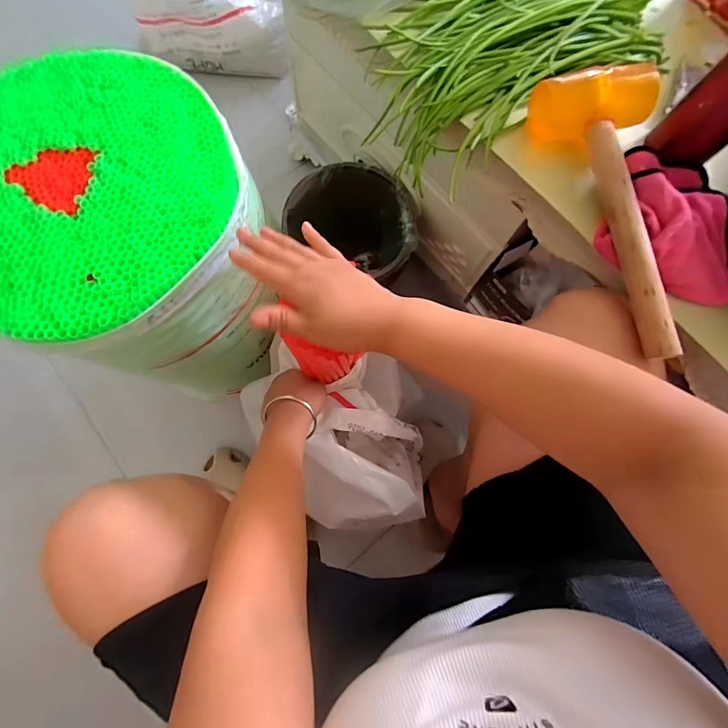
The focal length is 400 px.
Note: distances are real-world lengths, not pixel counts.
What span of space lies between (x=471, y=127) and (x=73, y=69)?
0.466 m

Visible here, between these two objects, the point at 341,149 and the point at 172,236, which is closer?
the point at 172,236

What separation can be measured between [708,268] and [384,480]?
0.413 metres

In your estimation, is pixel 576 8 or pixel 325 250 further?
pixel 576 8

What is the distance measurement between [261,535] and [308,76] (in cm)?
78.4

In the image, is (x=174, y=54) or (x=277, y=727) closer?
(x=277, y=727)

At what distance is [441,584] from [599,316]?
316 mm

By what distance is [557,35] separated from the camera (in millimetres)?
457

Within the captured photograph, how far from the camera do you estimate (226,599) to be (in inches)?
11.89

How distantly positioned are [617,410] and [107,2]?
179.0 cm

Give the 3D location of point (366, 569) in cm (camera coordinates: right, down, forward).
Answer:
(0.4, 38.3, 77.4)

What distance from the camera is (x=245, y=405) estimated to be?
69.9 centimetres

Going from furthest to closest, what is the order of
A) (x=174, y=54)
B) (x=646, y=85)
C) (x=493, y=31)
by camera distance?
(x=174, y=54)
(x=493, y=31)
(x=646, y=85)

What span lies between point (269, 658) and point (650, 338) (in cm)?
42.0

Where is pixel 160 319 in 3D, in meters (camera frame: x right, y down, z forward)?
(-0.210, -0.047, 0.404)

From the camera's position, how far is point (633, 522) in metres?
0.265

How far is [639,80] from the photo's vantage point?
1.347 ft

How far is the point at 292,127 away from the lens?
0.916 m

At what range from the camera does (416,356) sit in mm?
323

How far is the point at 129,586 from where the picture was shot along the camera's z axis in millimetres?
358

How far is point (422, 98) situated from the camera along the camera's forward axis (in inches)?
18.87

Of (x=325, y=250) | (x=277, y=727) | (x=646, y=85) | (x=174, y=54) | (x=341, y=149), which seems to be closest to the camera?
(x=277, y=727)

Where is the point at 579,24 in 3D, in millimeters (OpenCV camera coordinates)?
(249, -394, 456)
